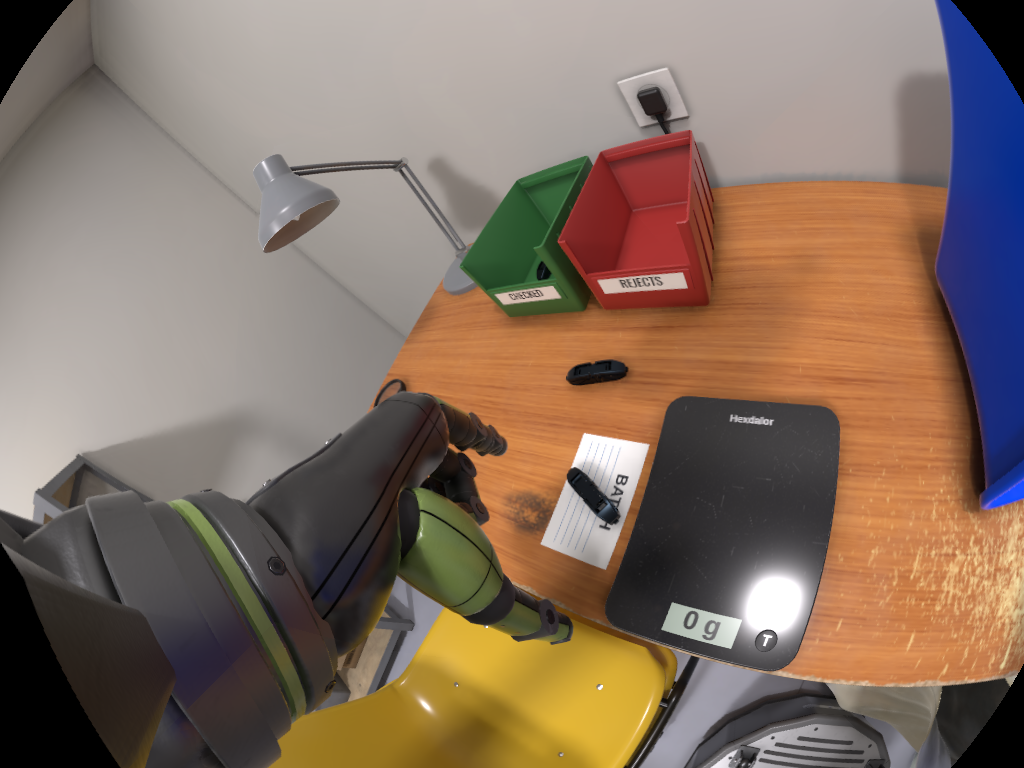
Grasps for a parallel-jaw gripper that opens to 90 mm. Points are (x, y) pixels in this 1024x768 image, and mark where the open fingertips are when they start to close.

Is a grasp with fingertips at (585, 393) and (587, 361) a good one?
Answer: Yes

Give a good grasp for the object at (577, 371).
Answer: [[586, 357], [613, 394]]

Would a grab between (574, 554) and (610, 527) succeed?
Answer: No

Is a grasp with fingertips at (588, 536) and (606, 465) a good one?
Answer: Yes

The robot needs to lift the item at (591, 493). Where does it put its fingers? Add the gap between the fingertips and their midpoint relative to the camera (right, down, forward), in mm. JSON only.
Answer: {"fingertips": [[579, 510], [608, 482]], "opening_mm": 39, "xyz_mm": [80, 109, 323]}

